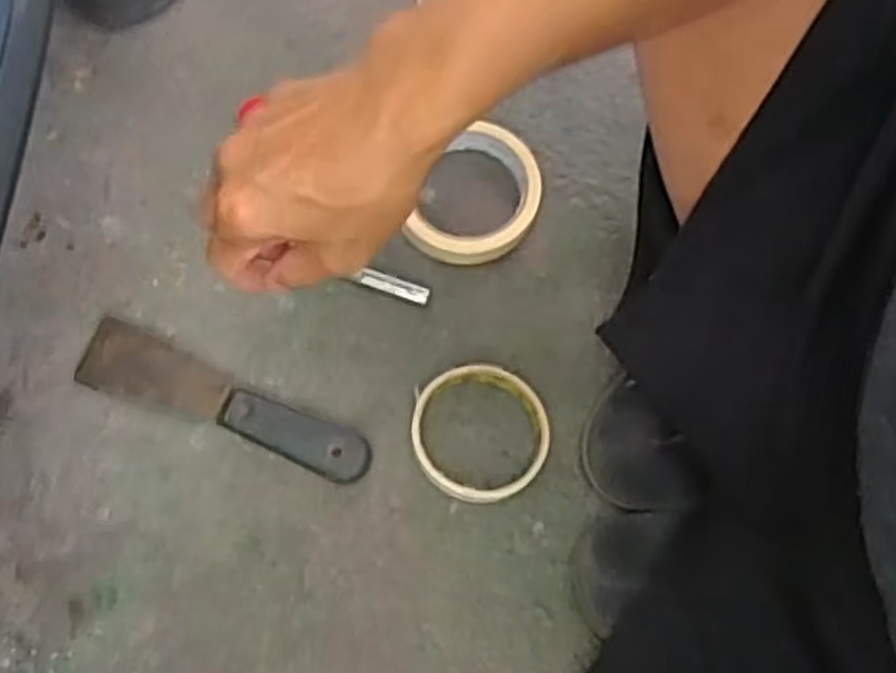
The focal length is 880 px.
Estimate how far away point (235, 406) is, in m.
0.56
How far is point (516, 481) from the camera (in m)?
0.54
